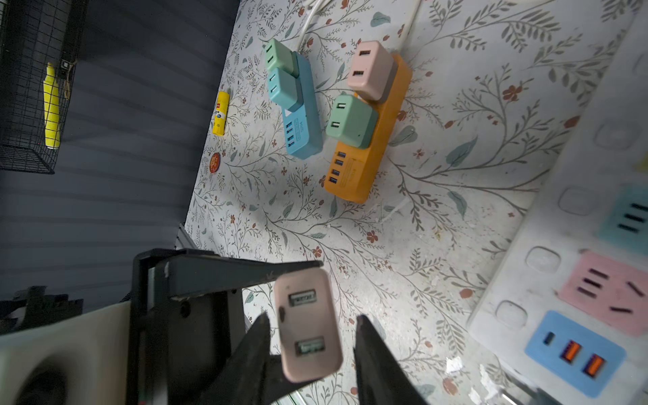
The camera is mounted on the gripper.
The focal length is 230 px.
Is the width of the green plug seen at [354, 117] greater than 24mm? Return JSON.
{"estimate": true}
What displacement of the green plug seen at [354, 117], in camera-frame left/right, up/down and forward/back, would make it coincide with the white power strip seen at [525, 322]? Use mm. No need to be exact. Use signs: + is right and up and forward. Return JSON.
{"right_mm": 106, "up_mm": -156, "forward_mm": -68}
